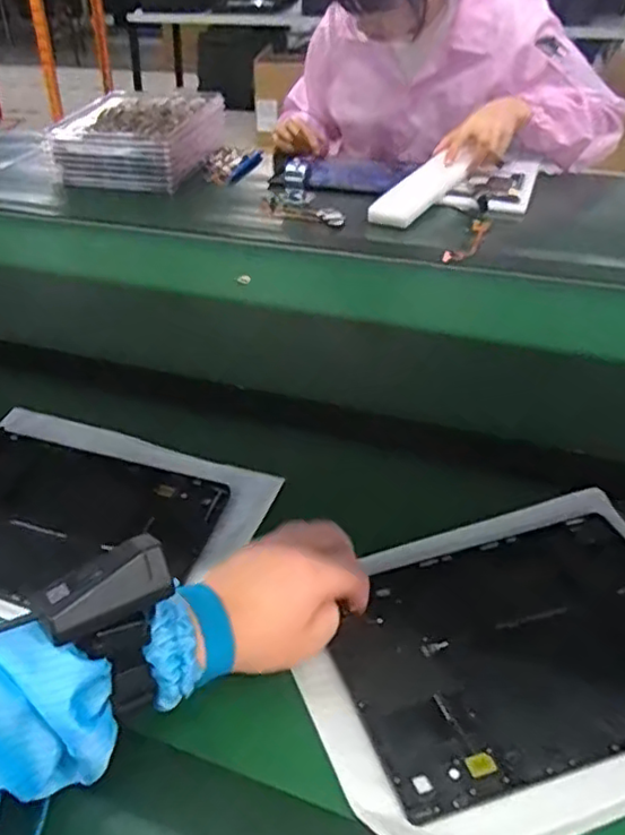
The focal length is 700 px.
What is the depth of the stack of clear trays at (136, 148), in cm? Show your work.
Opposite edges: (46, 137), (224, 140)
Real size ≈ 29.9 cm
Apparent size = √((224 − 46)² + (140 − 137)²) = 178 px
Distance from the camera = focal length × real size ÷ apparent size = 700 × 29.9 ÷ 178 = 117.6 cm
